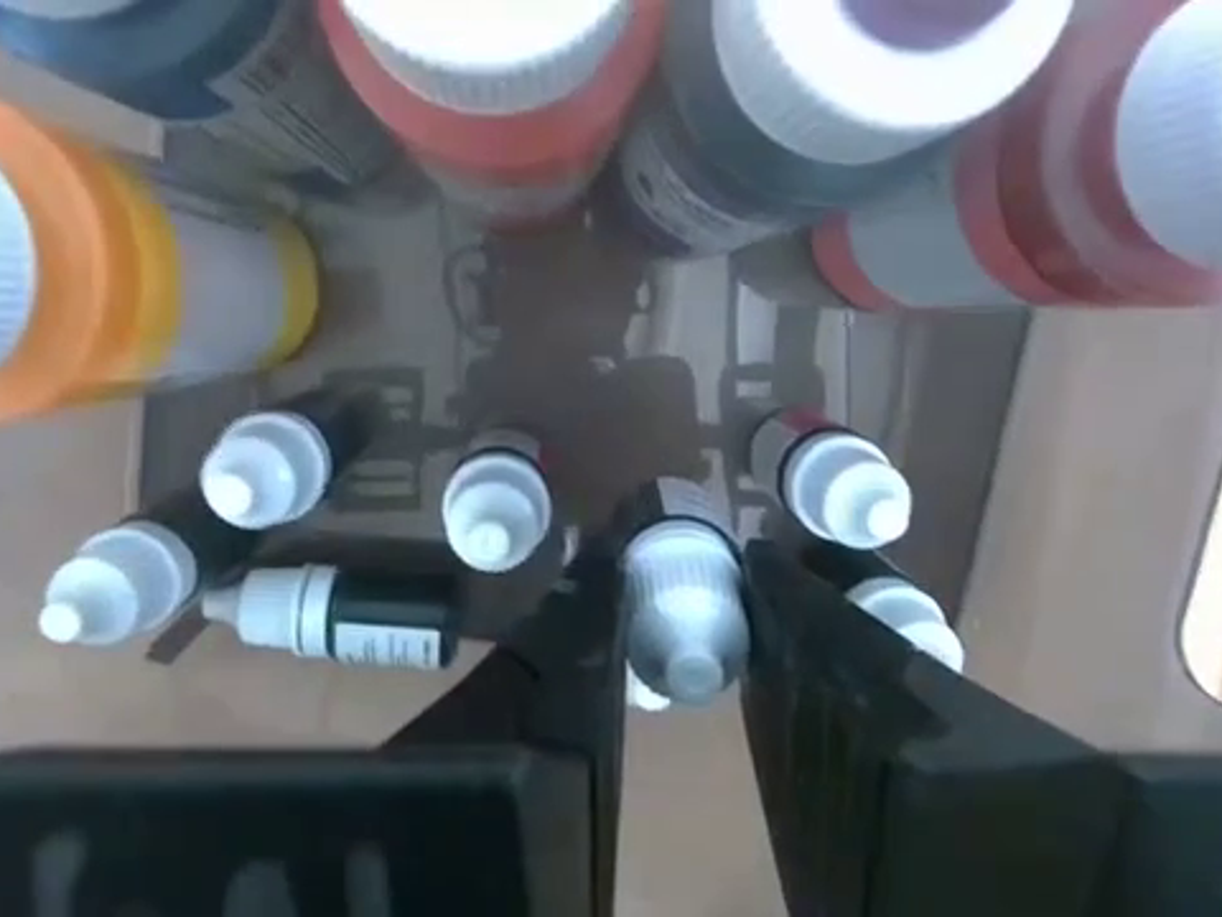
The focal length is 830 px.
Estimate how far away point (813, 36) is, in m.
0.067
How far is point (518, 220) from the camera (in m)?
0.145
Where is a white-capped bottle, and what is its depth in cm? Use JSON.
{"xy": [495, 497], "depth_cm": 12.7}
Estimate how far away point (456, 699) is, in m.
0.066
